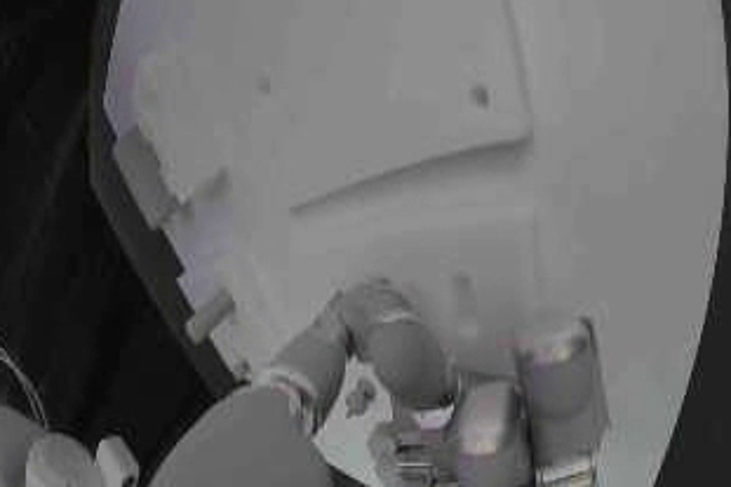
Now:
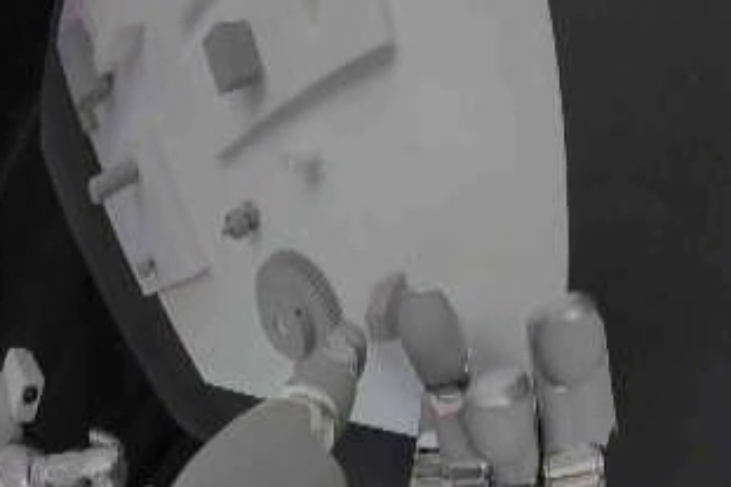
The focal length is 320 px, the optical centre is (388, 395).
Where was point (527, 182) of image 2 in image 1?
[626, 475]
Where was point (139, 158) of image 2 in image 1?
[233, 289]
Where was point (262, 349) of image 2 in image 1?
[362, 456]
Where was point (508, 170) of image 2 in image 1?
[614, 465]
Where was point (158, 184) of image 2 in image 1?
[259, 323]
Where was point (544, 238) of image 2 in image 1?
out of view
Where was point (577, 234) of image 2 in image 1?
out of view
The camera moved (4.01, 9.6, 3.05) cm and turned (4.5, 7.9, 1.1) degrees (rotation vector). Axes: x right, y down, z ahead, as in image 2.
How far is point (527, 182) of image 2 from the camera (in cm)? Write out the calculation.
Same point in image 1: (626, 475)
Lens distortion: too large to triangulate
Estimated depth ≈ 9.7 cm
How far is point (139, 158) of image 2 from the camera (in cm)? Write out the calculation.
Same point in image 1: (233, 289)
Lens distortion: too large to triangulate
Estimated depth ≈ 16.2 cm
